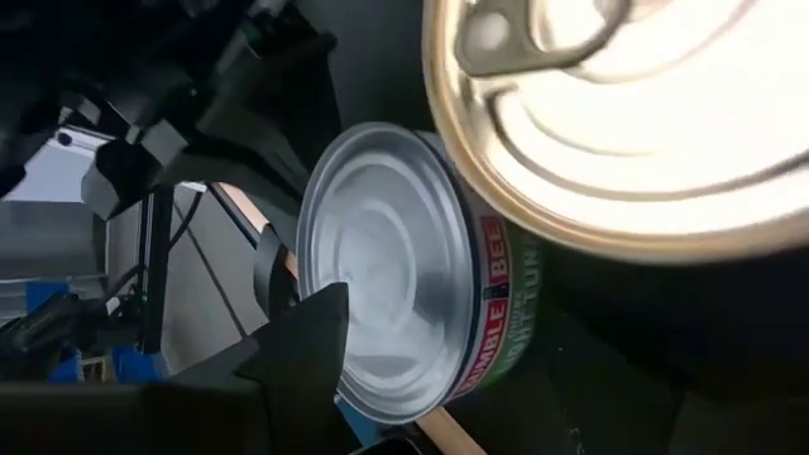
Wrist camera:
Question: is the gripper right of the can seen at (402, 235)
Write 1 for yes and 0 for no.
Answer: 1

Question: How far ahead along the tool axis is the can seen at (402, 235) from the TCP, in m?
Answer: 0.005

